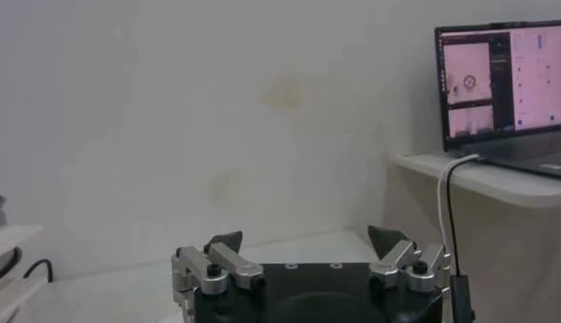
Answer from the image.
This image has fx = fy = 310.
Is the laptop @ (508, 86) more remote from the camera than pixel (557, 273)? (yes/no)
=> No
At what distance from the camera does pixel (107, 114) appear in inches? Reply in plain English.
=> Approximately 24.5 in.
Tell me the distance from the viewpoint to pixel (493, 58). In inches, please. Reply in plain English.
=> Estimated at 25.7 in.
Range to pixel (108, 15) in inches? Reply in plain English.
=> Pixel (108, 15) sits about 23.6 in away.
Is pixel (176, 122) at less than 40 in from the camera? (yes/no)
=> Yes
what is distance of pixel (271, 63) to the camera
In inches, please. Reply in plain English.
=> Depth: 26.0 in.
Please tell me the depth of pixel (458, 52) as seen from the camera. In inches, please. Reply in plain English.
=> Maybe 25.1 in.
